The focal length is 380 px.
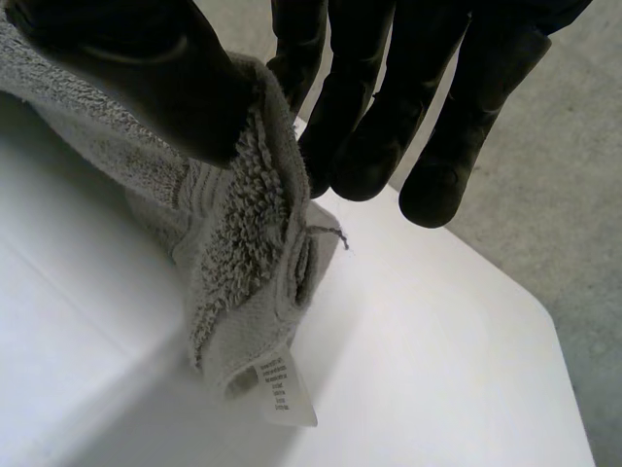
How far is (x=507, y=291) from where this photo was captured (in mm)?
586

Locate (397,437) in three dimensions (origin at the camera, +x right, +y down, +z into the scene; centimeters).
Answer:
(6.2, 14.4, 26.5)

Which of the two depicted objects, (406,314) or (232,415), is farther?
(406,314)

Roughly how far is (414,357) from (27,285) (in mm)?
291

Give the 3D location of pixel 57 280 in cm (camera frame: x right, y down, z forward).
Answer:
(-14.6, 2.9, 22.1)

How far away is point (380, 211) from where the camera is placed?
56.1 centimetres

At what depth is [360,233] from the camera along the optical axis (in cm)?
47.2

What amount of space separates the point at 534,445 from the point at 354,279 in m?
0.216

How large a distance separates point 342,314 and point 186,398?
0.500ft

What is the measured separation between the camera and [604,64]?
50.7 centimetres

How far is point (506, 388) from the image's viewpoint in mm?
382

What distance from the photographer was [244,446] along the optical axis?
210 mm

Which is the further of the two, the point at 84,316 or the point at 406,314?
the point at 406,314

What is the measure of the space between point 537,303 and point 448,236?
17.9cm

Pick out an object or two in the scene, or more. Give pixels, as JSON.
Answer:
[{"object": "towel", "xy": [243, 243]}, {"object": "white label", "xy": [284, 391]}]

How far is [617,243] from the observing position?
56.6 cm

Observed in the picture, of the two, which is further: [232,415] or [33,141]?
[33,141]

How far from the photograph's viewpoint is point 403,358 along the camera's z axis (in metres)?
0.328
